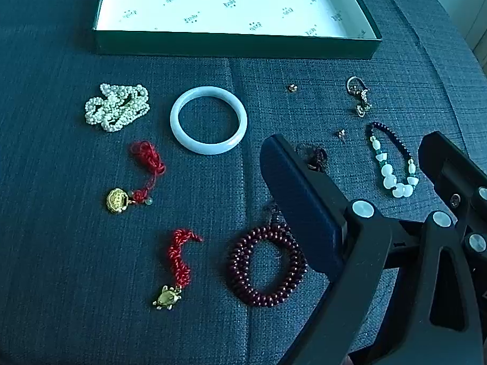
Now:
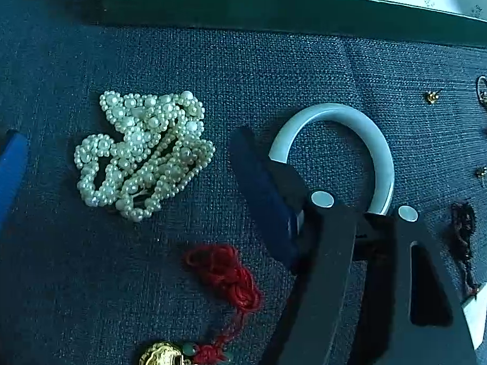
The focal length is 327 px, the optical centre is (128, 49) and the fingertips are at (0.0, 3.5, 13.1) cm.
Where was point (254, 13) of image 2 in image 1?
[177, 47]
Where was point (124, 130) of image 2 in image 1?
[108, 96]
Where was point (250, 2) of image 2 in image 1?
[176, 42]
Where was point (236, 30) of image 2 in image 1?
[166, 55]
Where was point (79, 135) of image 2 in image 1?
[87, 99]
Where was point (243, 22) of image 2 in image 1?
[171, 51]
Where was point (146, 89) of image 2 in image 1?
[119, 82]
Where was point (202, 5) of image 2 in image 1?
[150, 44]
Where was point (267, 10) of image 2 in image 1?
[185, 45]
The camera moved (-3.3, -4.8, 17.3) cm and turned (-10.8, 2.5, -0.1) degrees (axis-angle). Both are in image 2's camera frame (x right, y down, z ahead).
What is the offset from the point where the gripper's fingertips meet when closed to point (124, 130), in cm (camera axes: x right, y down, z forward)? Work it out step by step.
Match in image 1: (108, 96)
Lens distortion: small
With the camera's turn undone = (108, 96) rotated by (10.8, -2.5, 0.1) degrees = (94, 34)
Disparity in y = 34 - 130 = -96 px
Pixels from centre = 34 - 49 = -15 px
Depth = (focal length * move down - pixels from centre * move ahead) / disparity = (327 * (-4.8) - (-15) * 17.3) / (-96) = (-1569.6 - (-259.5)) / (-96) = -1310.1 / (-96) = 13.6 cm
Right of the camera = (x - centre x) * depth / focal length = (124 - 128) * 13.6 / 327 = -0.2 cm
Down from the camera = (y - centre y) * depth / focal length = (130 - 49) * 13.6 / 327 = 3.4 cm
Offset = (right, down, depth) - fingertips = (-0.2, 3.4, 13.6) - (0.0, 3.5, 13.1) = (-0.2, -0.1, 0.5) cm
Would closing now pinch that exact spot? maybe
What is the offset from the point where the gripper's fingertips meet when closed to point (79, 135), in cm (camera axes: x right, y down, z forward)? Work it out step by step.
Match in image 1: (87, 99)
Lens distortion: small
With the camera's turn undone = (87, 99) rotated by (10.8, -2.5, 0.1) degrees = (73, 37)
Disparity in y = 37 - 135 = -98 px
Pixels from centre = 37 - 49 = -12 px
Depth = (focal length * move down - pixels from centre * move ahead) / disparity = (327 * (-4.8) - (-12) * 17.3) / (-98) = (-1569.6 - (-207.6)) / (-98) = -1362 / (-98) = 13.9 cm
Right of the camera = (x - centre x) * depth / focal length = (79 - 128) * 13.9 / 327 = -2.1 cm
Down from the camera = (y - centre y) * depth / focal length = (135 - 49) * 13.9 / 327 = 3.7 cm
Offset = (right, down, depth) - fingertips = (-2.1, 3.7, 13.9) - (0.0, 3.5, 13.1) = (-2.1, 0.2, 0.8) cm
Would closing now pinch that exact spot? maybe
